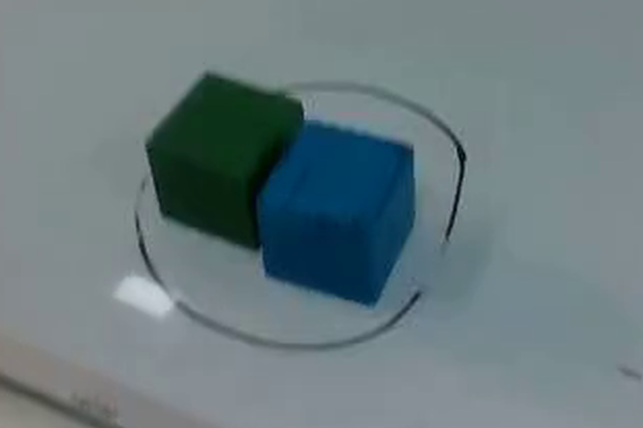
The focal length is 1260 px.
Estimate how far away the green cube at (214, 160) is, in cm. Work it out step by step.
Real span ~ 6.4 cm
Opposite edges: (190, 227), (242, 85)
Span in pixels = sqrt((242 - 190)**2 + (227 - 85)**2) = 151 px
Depth = focal length * real span / span in pixels = 1260 * 6.4 / 151 = 53.4 cm
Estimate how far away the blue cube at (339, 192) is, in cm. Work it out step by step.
Real span ~ 6.5 cm
Opposite edges: (313, 287), (357, 132)
Span in pixels = sqrt((357 - 313)**2 + (287 - 132)**2) = 161 px
Depth = focal length * real span / span in pixels = 1260 * 6.5 / 161 = 50.9 cm
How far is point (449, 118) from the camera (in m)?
0.583
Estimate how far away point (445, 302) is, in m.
0.503
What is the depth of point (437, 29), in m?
0.632
